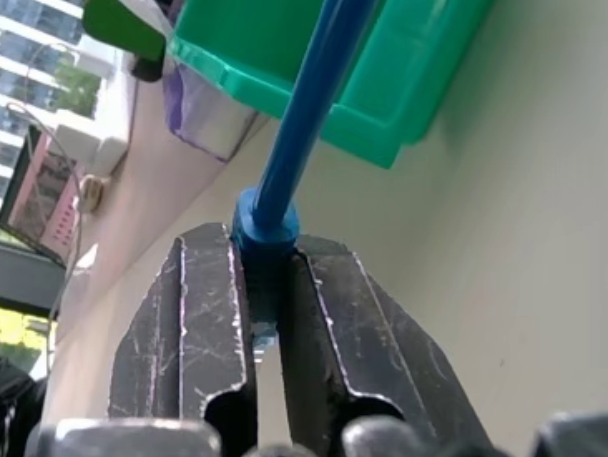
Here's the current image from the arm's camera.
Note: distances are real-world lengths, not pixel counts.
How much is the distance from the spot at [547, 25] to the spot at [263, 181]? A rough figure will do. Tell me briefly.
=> My estimate is 17 cm.
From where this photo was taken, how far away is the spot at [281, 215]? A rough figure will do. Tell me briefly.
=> 9 cm.
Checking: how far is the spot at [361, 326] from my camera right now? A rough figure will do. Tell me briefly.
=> Depth: 7 cm.
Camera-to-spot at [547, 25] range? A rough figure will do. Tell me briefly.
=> I'd say 23 cm.
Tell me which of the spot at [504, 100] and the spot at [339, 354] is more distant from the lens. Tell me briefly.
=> It's the spot at [504, 100].
